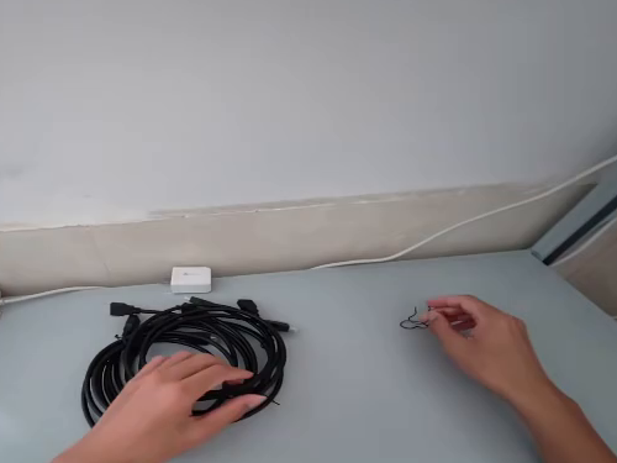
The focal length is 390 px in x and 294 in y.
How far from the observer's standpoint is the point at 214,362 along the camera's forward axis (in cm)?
30.0

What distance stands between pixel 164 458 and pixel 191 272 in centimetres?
30.9

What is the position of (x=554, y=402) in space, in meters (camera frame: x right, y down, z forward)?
(0.210, 0.198, 0.358)

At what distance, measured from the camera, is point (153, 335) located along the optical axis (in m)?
0.39

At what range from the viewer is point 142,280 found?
511 mm

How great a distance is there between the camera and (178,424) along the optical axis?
24.7 centimetres

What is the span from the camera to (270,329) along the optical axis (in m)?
0.42

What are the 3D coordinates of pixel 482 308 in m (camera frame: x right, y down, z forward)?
(0.173, 0.108, 0.437)

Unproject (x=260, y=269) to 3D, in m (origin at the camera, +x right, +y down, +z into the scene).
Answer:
(-0.068, 0.069, 0.557)

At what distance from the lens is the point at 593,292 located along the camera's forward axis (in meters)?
0.81

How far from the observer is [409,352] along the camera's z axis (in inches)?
17.92

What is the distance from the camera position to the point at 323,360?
0.41m

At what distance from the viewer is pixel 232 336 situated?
41.9 centimetres
